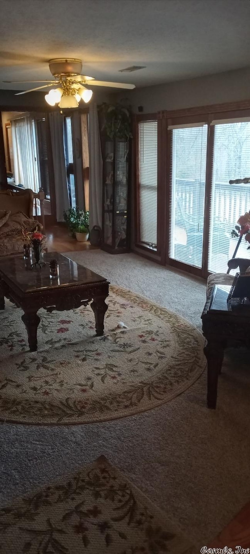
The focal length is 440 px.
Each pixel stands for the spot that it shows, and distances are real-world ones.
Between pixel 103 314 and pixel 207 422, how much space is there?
4.77 feet

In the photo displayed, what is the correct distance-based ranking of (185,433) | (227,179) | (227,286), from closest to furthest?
(185,433)
(227,286)
(227,179)

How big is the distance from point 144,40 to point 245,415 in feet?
8.89

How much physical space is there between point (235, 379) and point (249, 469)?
919 mm

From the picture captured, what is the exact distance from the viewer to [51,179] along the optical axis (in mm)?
9258

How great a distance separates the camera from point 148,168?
245 inches

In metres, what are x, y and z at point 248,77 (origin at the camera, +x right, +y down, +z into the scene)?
(1.23, -1.98, 4.32)

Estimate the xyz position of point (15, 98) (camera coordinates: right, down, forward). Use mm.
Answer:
(-1942, -3179, 7746)

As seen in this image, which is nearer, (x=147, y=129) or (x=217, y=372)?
(x=217, y=372)

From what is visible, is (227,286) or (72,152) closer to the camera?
(227,286)

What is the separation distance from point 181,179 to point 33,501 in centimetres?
437

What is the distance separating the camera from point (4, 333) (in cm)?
393

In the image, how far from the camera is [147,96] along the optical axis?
5973mm

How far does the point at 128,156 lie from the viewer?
648cm

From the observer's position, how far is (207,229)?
17.2 ft

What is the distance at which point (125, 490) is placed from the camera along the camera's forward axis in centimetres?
212

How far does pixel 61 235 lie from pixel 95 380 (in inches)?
223

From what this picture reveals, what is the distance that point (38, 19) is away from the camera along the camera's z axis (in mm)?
2611

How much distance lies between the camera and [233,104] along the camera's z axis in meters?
4.50

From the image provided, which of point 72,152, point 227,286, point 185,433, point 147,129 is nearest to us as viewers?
point 185,433

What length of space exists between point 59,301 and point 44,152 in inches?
267

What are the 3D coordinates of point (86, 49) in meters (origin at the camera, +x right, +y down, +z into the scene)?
(-0.31, -1.82, 3.49)

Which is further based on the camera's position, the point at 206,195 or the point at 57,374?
the point at 206,195
